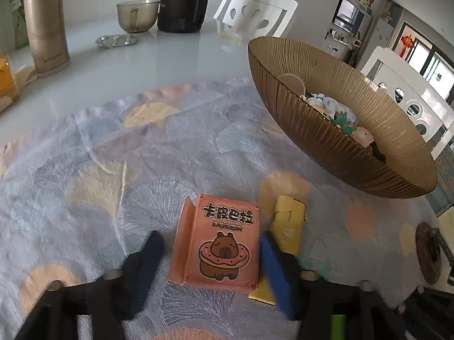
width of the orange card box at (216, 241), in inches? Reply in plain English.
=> To grasp the orange card box at (216, 241), the gripper must open about 1.8 inches.
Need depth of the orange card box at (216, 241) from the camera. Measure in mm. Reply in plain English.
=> Relative to the camera, the orange card box at (216, 241) sits at a depth of 109 millimetres.
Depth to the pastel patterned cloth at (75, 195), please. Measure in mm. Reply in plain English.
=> The pastel patterned cloth at (75, 195) is at a depth of 129 millimetres.
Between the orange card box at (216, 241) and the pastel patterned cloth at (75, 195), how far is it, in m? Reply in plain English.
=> Measured in 3D, the distance from the pastel patterned cloth at (75, 195) to the orange card box at (216, 241) is 0.107 metres.
